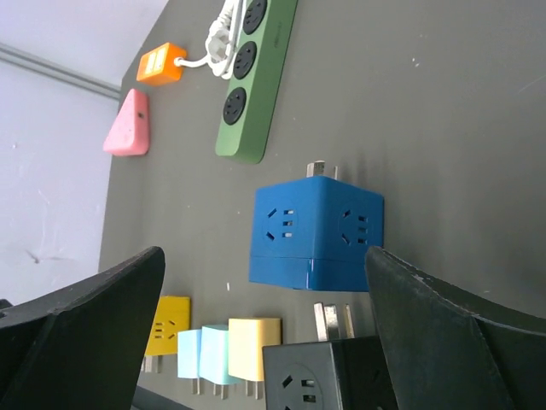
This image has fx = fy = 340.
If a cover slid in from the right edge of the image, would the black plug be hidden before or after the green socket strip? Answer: before
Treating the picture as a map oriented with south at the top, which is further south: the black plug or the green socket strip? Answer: the green socket strip
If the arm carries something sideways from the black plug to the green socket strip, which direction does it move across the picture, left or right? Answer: left
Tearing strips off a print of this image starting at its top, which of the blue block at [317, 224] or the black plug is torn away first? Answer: the blue block
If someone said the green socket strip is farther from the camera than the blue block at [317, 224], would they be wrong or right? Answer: right
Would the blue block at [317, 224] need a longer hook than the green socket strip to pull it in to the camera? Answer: no
